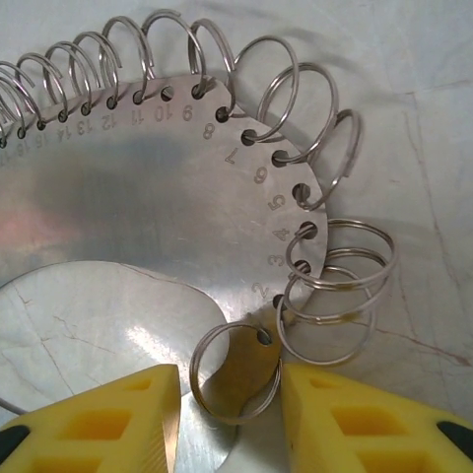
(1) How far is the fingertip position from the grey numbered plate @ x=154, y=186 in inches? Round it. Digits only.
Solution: 2
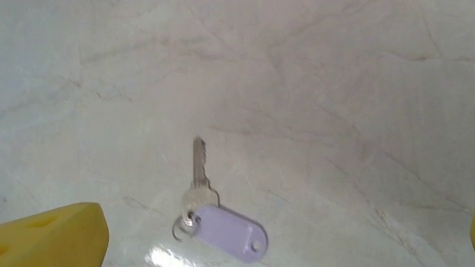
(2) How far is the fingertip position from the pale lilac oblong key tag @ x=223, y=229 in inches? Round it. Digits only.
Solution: 6
